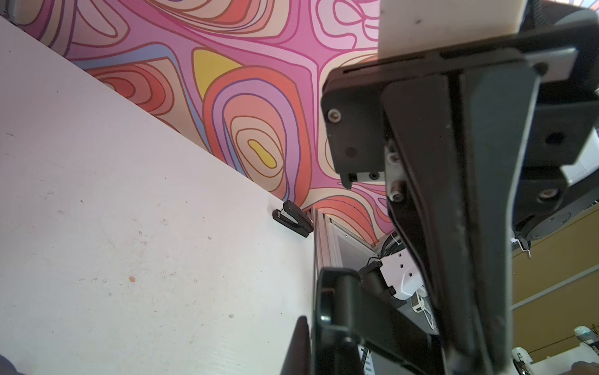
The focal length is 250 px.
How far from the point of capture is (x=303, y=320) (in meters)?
0.09

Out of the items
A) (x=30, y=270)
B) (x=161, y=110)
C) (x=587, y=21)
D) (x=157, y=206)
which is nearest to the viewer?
(x=587, y=21)

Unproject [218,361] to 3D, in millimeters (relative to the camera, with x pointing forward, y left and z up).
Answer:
(309, 101, -204)

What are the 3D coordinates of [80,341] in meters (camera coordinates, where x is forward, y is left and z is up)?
(0.243, 0.211, -0.139)

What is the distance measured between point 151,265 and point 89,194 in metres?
0.12

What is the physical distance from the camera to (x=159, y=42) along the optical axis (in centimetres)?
50.3

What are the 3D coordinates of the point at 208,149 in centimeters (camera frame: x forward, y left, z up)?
(63.0, 22.7, 8.8)

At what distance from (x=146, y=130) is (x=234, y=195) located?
198 millimetres

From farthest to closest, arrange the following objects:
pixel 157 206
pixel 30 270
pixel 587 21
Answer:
pixel 157 206, pixel 30 270, pixel 587 21

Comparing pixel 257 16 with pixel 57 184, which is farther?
pixel 257 16

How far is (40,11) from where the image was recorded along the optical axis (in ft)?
1.57

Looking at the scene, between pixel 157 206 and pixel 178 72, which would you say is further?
pixel 178 72

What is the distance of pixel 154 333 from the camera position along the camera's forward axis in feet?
0.94

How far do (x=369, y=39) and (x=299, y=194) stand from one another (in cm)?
39.2

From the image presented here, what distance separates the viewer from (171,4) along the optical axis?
471mm

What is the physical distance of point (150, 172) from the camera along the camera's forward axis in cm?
42.5

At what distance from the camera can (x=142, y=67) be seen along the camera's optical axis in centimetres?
52.8

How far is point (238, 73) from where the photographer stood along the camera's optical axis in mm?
531

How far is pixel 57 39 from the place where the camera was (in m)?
0.50

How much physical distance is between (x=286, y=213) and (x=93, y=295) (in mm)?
362

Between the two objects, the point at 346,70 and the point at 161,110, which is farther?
the point at 161,110

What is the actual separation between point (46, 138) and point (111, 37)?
26.2 cm

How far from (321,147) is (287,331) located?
0.40 metres
